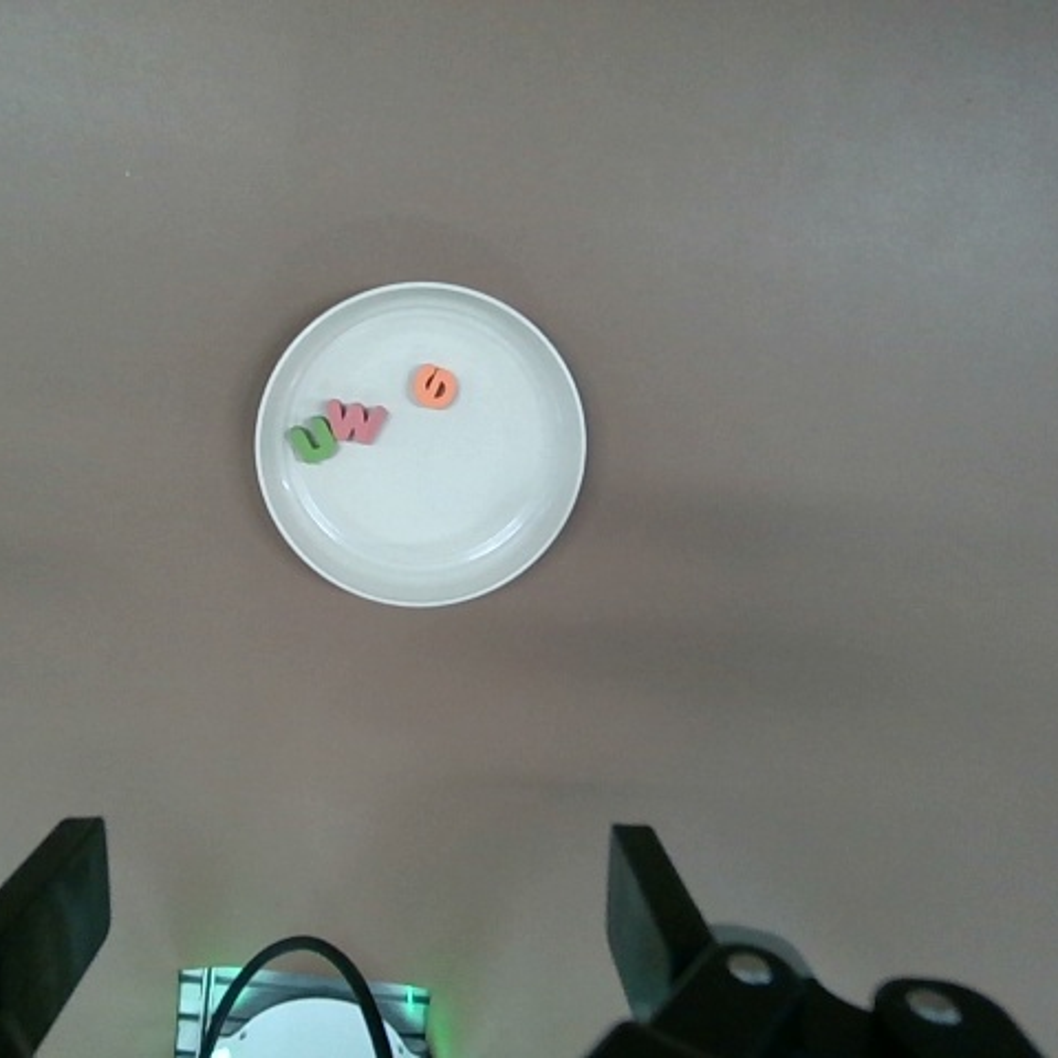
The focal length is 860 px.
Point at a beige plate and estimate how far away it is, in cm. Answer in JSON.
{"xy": [439, 538], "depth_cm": 55.1}
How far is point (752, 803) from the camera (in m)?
0.624
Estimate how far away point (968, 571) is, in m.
0.571
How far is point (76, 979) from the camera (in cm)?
13.4
